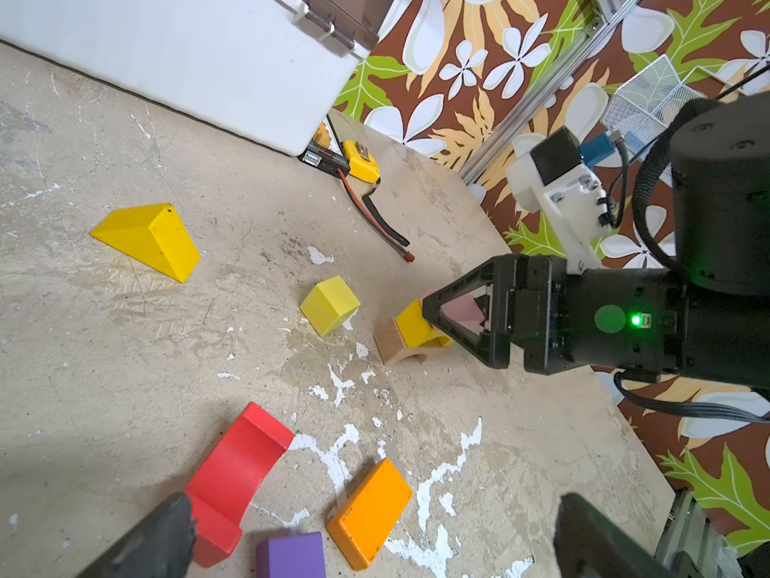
How far is the purple block near (290,559) in front of your fingers, counting only the gripper's forward direction?
A) 0.048 metres B) 0.093 metres C) 0.025 metres
=> A)
fingers to the yellow block near (144,232) how far
A) 0.073 metres B) 0.124 metres C) 0.209 metres
=> C)
Operator check: the purple block near (290,559) left or right of TCP?
A) left B) right
=> A)
